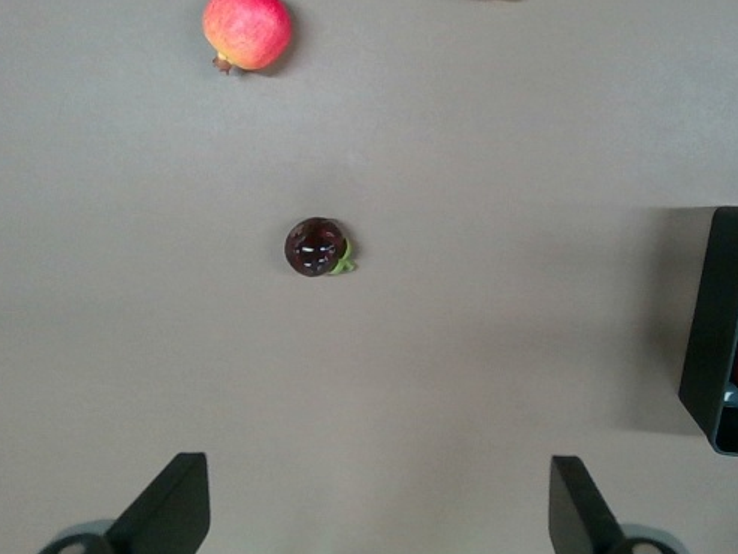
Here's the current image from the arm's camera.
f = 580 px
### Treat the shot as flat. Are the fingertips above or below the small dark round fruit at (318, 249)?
below

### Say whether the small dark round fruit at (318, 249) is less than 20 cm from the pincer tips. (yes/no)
no

